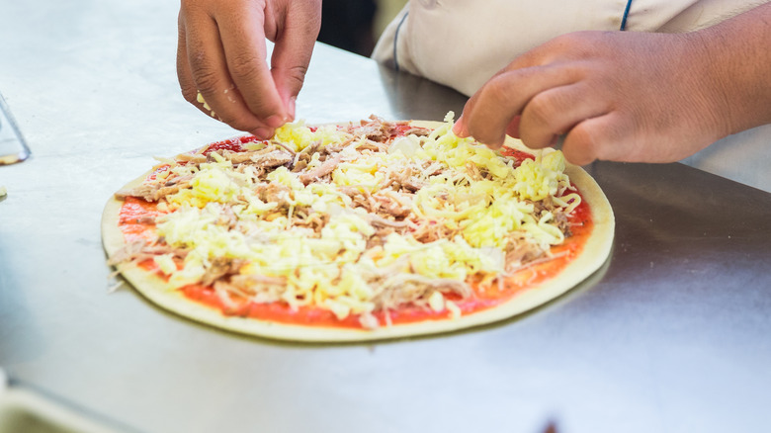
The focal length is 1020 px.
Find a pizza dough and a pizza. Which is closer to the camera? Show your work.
Pizza dough: pixel (426, 326), depth ≈ 57.2 cm
Pizza: pixel (359, 231), depth ≈ 63.8 cm
Depths: 57.2 < 63.8
Closer: pizza dough
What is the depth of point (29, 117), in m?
0.84
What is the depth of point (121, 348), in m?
0.57
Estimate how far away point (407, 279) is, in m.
0.59
